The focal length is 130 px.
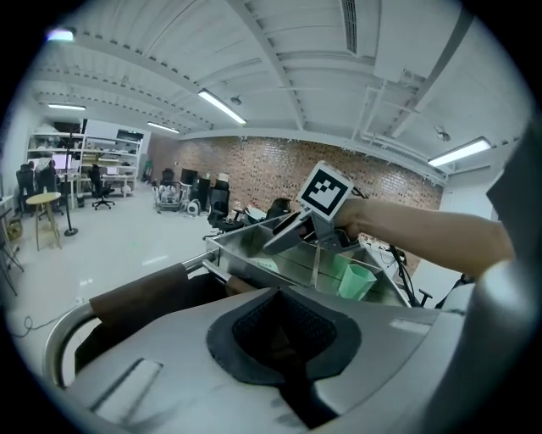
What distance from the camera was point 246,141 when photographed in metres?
2.965

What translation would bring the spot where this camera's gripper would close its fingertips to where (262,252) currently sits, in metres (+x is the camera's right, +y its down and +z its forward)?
(-0.041, 0.063, 0.316)

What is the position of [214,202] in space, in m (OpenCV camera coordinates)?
(-1.030, -0.283, 2.146)

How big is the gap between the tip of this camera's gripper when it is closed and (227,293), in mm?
155

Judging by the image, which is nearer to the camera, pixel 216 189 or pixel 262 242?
pixel 262 242

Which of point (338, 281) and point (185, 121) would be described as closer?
point (338, 281)

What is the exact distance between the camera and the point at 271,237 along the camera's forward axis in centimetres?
42.6

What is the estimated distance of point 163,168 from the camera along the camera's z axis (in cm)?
453.7

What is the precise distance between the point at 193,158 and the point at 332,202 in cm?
496.8

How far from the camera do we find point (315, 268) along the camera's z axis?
0.780 ft

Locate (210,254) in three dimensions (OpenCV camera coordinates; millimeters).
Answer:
(-129, 76, 244)

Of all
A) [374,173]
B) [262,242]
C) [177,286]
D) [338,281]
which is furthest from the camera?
[374,173]

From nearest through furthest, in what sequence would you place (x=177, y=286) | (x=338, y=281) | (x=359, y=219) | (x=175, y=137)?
(x=177, y=286) → (x=359, y=219) → (x=338, y=281) → (x=175, y=137)

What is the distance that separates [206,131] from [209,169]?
4.485 feet

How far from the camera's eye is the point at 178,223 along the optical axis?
8.100ft

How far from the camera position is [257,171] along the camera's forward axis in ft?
9.656

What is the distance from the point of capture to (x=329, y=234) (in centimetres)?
20.1

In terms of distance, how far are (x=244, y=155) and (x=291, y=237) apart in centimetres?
331.4

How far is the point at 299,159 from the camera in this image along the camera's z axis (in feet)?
8.409

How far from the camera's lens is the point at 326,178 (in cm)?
17.9

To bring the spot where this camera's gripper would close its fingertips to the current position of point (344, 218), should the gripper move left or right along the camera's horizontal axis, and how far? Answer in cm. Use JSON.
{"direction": "right", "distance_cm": 11.7}

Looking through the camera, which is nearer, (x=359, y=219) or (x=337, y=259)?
(x=359, y=219)

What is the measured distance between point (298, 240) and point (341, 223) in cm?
8.5

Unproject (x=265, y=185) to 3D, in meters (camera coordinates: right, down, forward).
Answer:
(-0.165, -0.765, 2.907)

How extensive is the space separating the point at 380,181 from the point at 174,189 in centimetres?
482.6

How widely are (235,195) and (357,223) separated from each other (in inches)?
129.52

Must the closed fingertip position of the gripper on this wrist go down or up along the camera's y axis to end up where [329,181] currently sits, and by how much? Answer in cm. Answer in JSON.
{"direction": "up", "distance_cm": 10.8}
